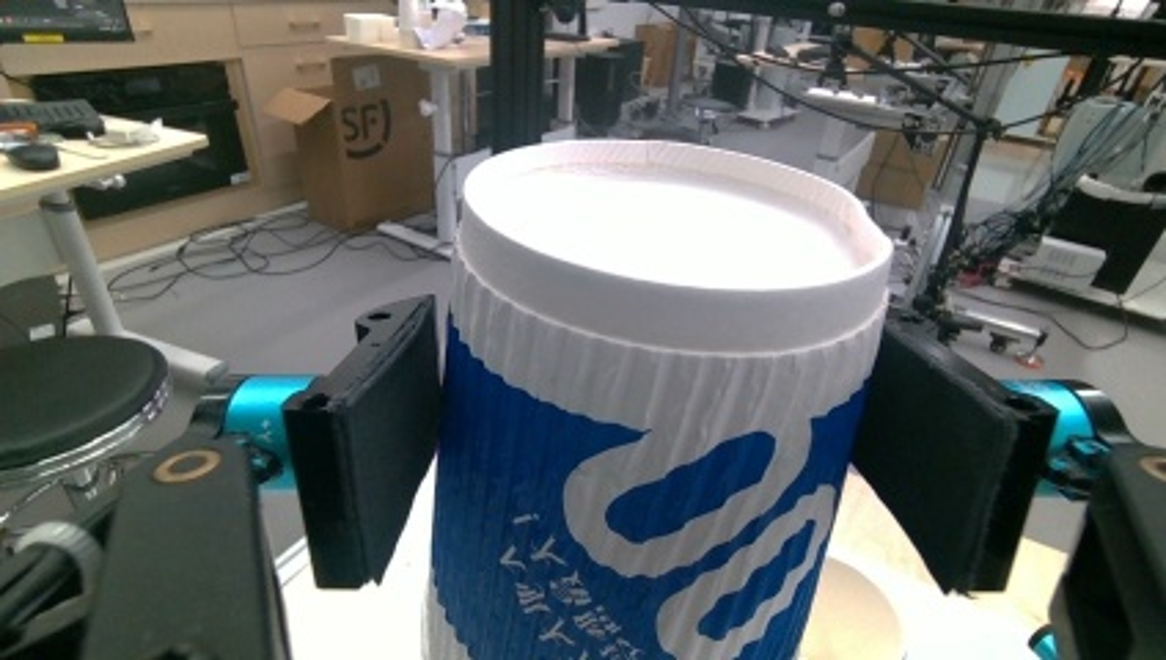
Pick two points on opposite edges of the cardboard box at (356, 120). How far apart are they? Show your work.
Actual span ≈ 62.4 cm
Endpoints: (332, 64), (398, 218)
Apparent span = √((398 - 332)² + (218 - 64)²) = 168 px
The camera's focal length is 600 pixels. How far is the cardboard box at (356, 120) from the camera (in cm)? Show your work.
Distance from the camera = focal length × actual span / apparent span = 600 × 62.4 / 168 = 222.9 cm
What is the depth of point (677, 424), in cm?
6.4
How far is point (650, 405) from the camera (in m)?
0.063
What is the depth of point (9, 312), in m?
1.612
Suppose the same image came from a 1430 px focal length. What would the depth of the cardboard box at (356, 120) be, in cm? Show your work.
Distance from the camera = focal length × actual span / apparent span = 1430 × 62.4 / 168 = 531.1 cm
